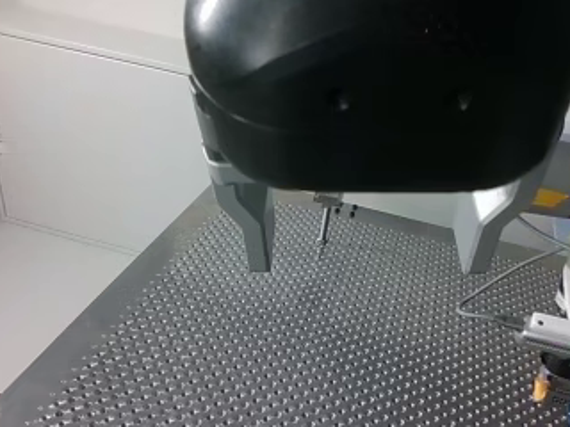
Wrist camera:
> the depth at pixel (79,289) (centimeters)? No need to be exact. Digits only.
183
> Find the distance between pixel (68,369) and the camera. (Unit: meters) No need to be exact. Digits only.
0.65
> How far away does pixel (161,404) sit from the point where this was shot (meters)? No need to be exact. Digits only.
0.62
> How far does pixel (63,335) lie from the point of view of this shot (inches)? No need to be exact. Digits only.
27
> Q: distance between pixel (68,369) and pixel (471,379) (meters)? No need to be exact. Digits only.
0.50
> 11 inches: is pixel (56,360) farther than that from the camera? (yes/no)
yes
